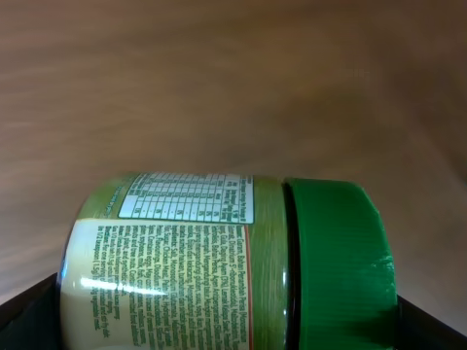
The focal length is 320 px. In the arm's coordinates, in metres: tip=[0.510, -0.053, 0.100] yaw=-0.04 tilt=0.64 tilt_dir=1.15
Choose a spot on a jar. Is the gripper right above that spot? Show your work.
Jar: at (215, 262)
Spot straight below the gripper: (164, 255)
Gap right in the picture ≈ -0.006 m (as if seen from straight overhead; perspective puts the point's pixel right of the landing spot)
Gap up in the picture ≈ 0.011 m (as if seen from straight overhead; perspective puts the point's pixel below the landing spot)
Picture right, in the arm's axes = (cos(yaw), sin(yaw)) = (cos(-0.04), sin(-0.04)) = (0.999, -0.040)
Picture up, in the arm's axes = (-sin(yaw), cos(yaw)) = (0.040, 0.999)
Move = gap right · picture right + gap up · picture up = -0.006 · (0.999, -0.040) + 0.011 · (0.040, 0.999) = (-0.006, 0.011) m
Target = tip + move = (0.510, -0.053) + (-0.006, 0.011) = (0.504, -0.042) m
Distance to move = √((-0.006)² + 0.011²) = 0.013 m
Lined up (within 0.02 m)? 0.013 < 0.02, so yes
